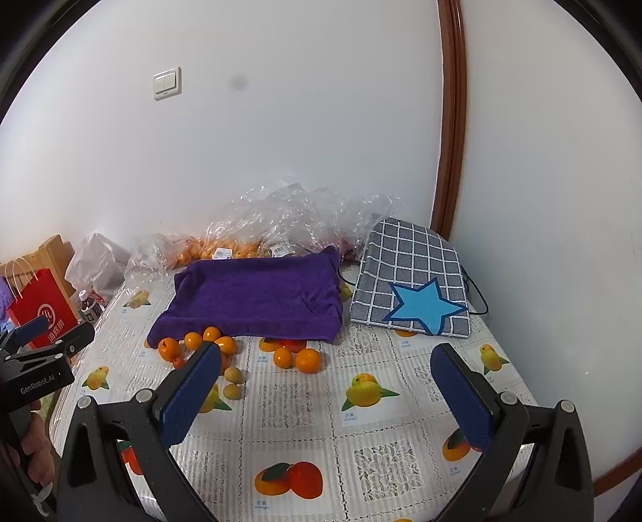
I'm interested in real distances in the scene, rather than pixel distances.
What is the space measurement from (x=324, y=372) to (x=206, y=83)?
73.4cm

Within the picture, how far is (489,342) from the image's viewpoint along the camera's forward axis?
397 mm

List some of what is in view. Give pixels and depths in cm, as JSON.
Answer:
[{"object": "blue star", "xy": [411, 293], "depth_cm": 48.8}, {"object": "purple towel", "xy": [257, 299], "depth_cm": 50.1}]

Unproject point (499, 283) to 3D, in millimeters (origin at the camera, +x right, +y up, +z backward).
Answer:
(430, -26, -501)

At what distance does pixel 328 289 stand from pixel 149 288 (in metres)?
0.461

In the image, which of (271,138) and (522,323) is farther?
(271,138)

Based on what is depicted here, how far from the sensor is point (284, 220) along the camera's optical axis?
2.068 ft

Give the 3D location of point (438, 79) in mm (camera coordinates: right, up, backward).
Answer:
(331, 568, -503)

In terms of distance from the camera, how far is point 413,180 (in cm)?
68.3

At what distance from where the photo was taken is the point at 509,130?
0.380 m

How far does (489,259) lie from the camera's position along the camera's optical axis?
1.759 ft

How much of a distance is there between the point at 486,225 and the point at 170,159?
0.889 meters

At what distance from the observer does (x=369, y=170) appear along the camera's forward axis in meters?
0.658

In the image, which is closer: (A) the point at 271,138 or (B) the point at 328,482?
(B) the point at 328,482

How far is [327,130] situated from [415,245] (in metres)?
0.380

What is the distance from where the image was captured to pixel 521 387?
301mm

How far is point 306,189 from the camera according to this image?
667 mm
